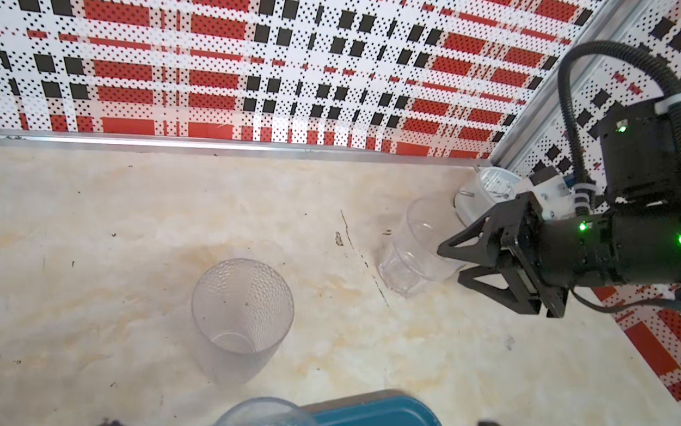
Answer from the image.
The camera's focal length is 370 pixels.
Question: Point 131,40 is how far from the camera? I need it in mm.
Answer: Around 430 millimeters

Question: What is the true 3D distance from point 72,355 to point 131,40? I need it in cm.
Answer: Around 34.5 centimeters

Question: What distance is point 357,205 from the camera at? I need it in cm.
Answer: Around 53.5 centimeters

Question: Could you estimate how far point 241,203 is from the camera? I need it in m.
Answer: Around 0.460 meters

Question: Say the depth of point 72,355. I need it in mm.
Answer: Around 283 millimeters

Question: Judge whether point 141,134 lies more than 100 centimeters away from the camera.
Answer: No

